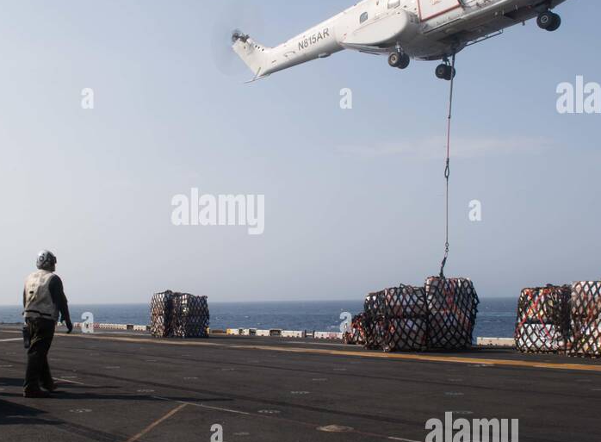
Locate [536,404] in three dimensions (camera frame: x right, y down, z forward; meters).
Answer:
(3.88, 3.05, 13.40)

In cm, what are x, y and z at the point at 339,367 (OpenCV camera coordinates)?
(102, 388, 2087)

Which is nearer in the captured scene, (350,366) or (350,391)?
(350,391)

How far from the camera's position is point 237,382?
16.6m

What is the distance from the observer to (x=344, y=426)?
35.5 ft

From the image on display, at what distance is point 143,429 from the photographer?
33.9 feet

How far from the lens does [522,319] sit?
2740 centimetres

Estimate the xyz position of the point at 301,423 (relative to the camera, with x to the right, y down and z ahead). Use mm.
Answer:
(12, 2870, 11108)

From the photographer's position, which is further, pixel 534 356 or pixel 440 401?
pixel 534 356

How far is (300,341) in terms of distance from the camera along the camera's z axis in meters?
37.1

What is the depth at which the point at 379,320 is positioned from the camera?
96.3 ft

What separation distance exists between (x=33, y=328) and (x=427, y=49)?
21842mm

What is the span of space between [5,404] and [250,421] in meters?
4.35

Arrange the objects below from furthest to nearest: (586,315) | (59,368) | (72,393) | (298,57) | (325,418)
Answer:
1. (298,57)
2. (586,315)
3. (59,368)
4. (72,393)
5. (325,418)

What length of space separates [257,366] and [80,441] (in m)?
11.9

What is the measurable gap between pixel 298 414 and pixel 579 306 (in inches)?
638

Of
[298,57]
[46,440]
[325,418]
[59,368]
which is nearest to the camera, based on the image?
[46,440]

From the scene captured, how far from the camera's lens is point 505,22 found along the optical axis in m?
28.7

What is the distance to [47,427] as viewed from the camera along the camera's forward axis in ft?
33.6

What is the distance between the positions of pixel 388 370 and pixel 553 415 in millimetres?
8081

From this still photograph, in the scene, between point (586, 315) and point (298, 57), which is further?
point (298, 57)

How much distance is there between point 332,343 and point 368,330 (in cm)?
596

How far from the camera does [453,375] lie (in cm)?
1884
